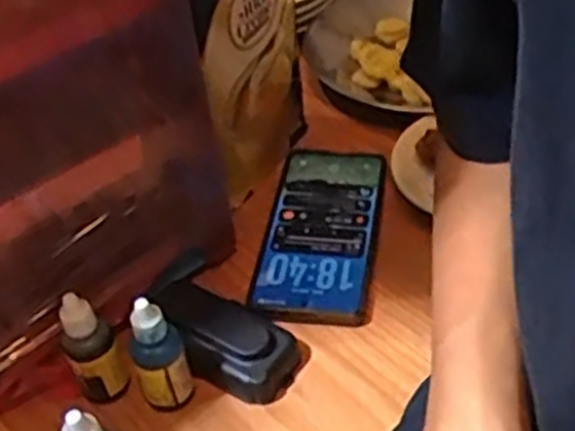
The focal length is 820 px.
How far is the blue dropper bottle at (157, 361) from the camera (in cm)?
46.6
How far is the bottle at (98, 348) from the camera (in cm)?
47.8
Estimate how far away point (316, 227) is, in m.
0.58
